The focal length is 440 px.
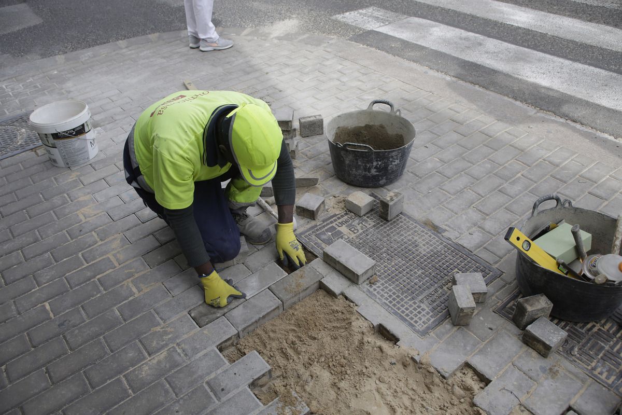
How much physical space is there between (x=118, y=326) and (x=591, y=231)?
3660 mm

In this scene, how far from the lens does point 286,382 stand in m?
2.94

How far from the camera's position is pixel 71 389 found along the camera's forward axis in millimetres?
2891

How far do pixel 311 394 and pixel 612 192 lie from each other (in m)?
3.57

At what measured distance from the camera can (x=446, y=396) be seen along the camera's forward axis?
2820 mm

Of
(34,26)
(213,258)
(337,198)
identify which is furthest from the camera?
(34,26)

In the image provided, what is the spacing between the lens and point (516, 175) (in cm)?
461

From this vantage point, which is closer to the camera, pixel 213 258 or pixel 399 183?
pixel 213 258

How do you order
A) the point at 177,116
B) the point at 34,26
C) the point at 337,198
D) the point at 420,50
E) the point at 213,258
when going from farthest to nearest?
the point at 34,26, the point at 420,50, the point at 337,198, the point at 213,258, the point at 177,116

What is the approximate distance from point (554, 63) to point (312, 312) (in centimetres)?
593

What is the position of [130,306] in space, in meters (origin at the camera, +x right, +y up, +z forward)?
(-1.39, -0.76, 3.41)

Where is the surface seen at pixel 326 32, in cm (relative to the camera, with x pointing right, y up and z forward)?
(29, 327, 829)

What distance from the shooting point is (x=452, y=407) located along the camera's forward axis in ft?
9.09

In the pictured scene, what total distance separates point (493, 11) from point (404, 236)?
7.01m

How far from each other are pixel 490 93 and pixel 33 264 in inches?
226

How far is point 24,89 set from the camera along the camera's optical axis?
6742mm

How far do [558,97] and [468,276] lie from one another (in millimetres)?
3881

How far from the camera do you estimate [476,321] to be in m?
3.21

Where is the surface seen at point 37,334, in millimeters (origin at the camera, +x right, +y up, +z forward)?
(-2009, -931, 3254)

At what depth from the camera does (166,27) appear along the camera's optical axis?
884 centimetres

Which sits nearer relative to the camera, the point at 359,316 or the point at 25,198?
the point at 359,316

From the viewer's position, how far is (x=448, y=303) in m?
3.32

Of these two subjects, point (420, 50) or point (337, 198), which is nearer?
point (337, 198)
